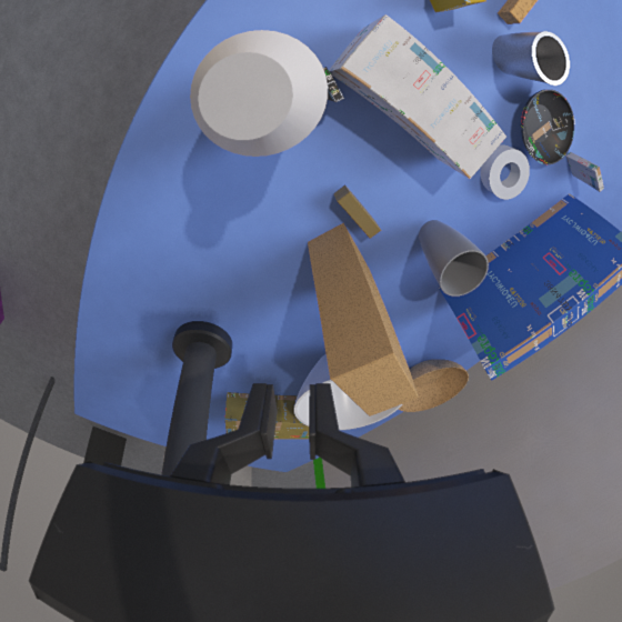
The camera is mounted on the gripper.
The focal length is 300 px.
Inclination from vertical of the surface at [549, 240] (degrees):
0 degrees
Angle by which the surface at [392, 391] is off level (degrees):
0 degrees
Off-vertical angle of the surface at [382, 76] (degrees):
90 degrees
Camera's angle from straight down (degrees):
43 degrees
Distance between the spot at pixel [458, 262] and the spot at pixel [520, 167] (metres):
0.141 metres
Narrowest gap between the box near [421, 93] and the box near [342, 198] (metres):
0.084 metres
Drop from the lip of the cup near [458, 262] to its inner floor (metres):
0.077 metres
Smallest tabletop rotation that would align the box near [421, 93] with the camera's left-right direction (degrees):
34 degrees
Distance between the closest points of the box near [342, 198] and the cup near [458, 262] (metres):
0.052 metres
